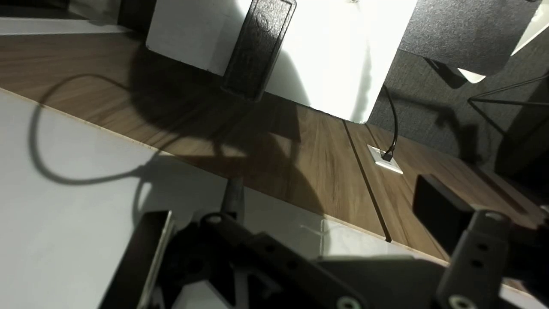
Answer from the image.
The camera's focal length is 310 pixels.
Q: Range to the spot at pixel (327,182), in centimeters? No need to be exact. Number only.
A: 65
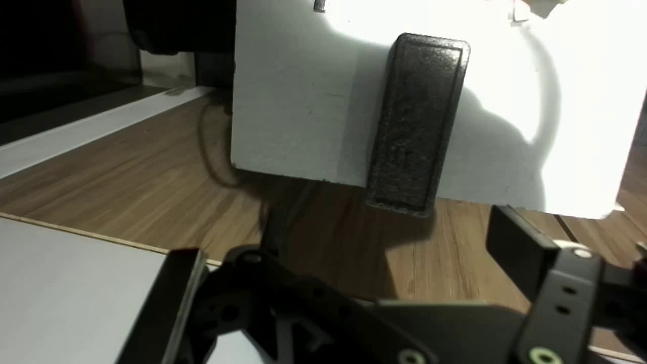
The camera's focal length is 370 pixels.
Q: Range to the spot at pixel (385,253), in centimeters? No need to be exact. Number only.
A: 52
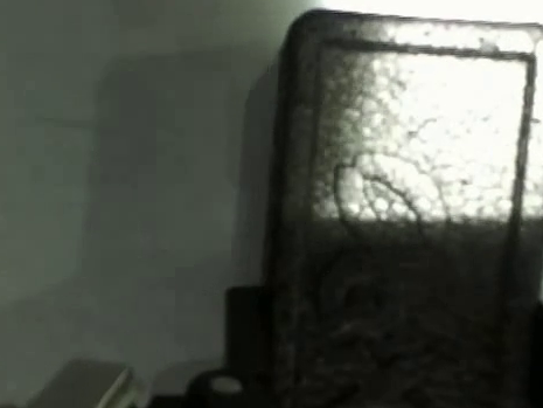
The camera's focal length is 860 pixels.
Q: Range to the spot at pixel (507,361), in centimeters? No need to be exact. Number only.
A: 16
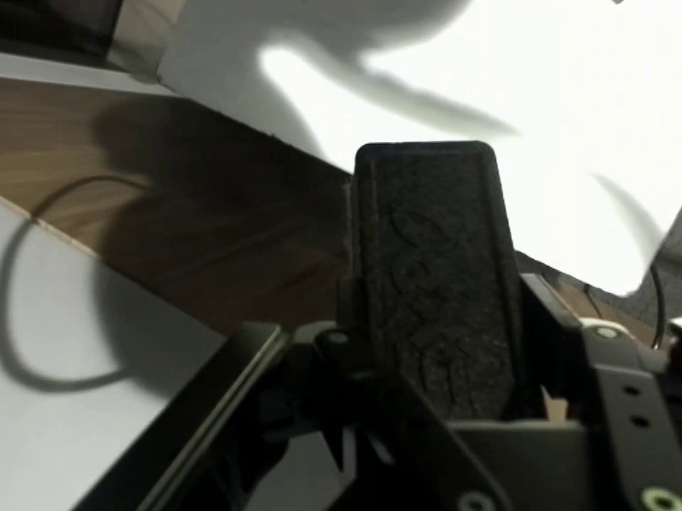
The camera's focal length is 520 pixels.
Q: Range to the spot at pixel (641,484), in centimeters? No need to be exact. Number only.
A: 7
